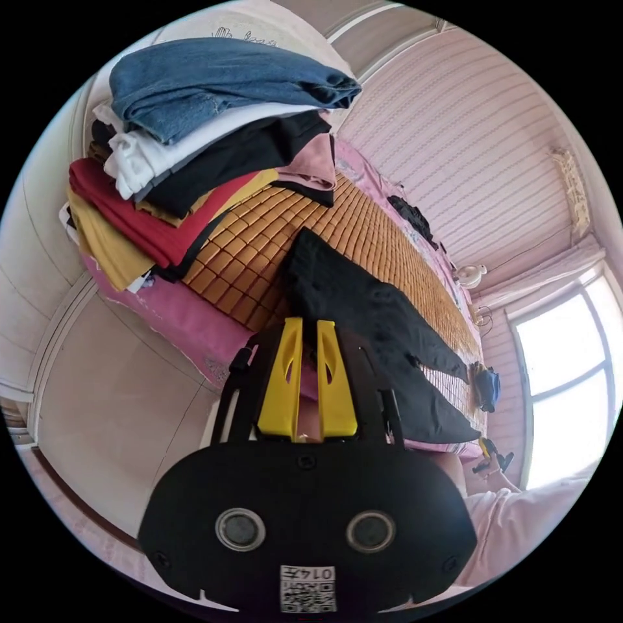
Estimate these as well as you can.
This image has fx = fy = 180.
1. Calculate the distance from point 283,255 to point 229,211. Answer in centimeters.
~14.0 cm
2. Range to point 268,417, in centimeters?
~6.3 cm
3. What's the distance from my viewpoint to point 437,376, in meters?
~0.537 m
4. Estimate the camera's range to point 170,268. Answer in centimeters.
~19.2 cm
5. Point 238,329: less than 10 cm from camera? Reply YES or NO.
NO
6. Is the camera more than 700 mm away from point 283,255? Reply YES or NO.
NO
